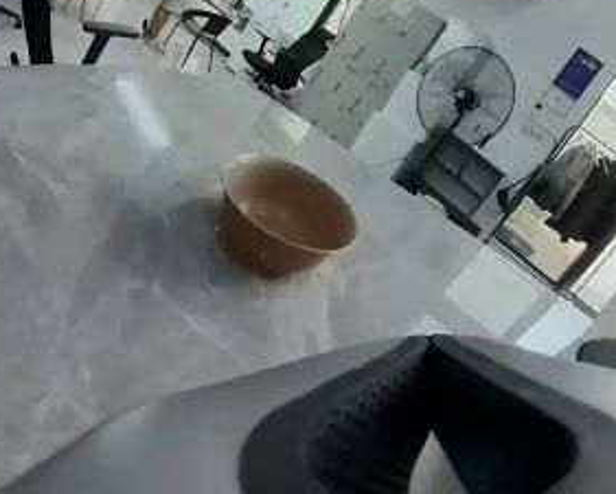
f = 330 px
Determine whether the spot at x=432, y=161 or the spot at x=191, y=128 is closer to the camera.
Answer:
the spot at x=191, y=128
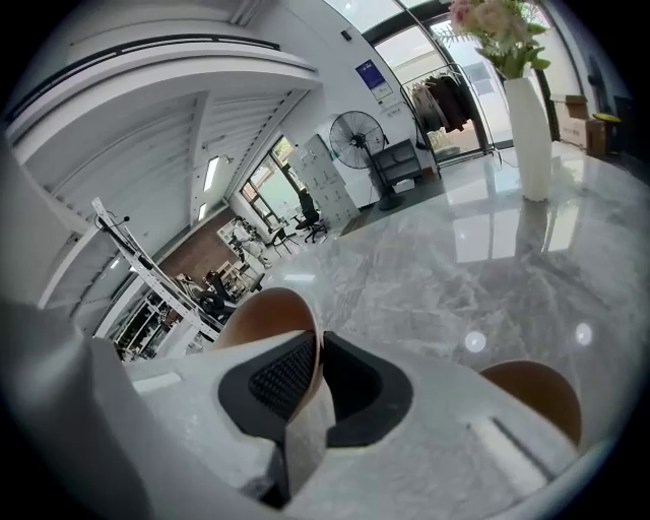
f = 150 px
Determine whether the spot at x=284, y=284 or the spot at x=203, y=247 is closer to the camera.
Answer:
the spot at x=284, y=284
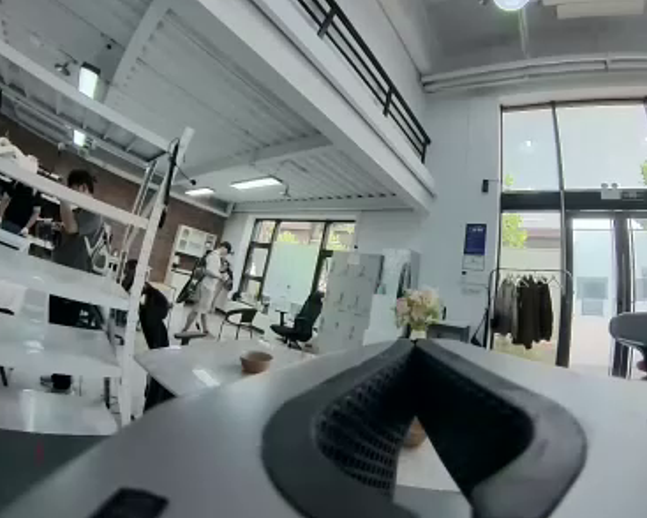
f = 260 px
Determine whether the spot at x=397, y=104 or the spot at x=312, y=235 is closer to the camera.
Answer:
the spot at x=397, y=104
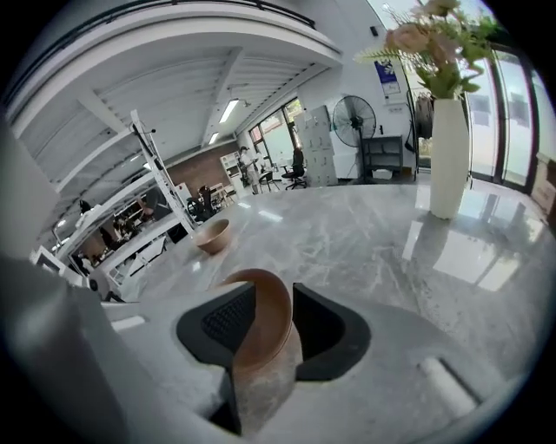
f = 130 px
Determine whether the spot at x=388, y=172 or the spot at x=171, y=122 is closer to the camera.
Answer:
the spot at x=388, y=172
